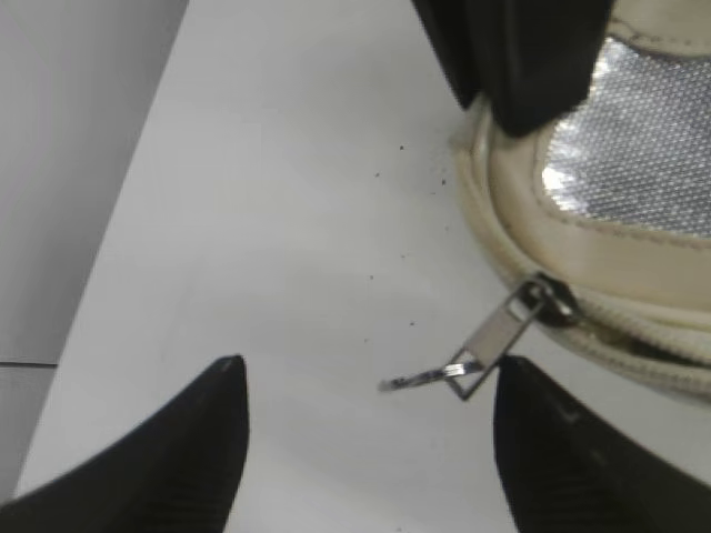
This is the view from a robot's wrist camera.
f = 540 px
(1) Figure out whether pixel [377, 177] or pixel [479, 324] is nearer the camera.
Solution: Pixel [479, 324]
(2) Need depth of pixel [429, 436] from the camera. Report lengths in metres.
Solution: 0.257 m
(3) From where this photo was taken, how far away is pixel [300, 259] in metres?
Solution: 0.312 m
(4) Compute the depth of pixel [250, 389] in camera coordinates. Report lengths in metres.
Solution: 0.307 m
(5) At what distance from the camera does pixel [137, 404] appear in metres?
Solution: 0.343 m
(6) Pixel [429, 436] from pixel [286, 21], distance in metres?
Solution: 0.269 m
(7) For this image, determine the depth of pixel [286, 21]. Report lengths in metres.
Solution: 0.358 m
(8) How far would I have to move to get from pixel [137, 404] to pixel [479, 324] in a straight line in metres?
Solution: 0.220 m
